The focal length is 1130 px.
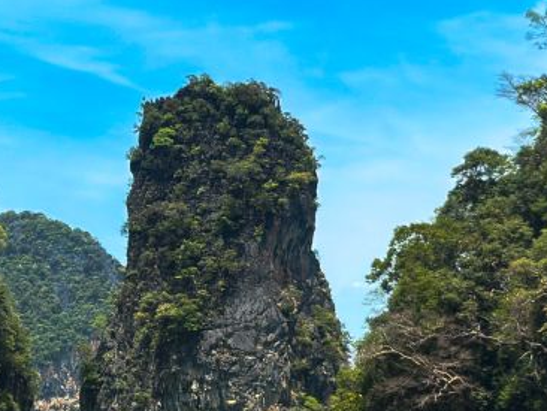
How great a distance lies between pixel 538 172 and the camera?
189ft

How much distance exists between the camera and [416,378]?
52.8 meters

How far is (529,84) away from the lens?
6421cm

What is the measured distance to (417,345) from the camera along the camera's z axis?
53100 mm

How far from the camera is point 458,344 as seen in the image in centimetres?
5272

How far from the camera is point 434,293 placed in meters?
54.6
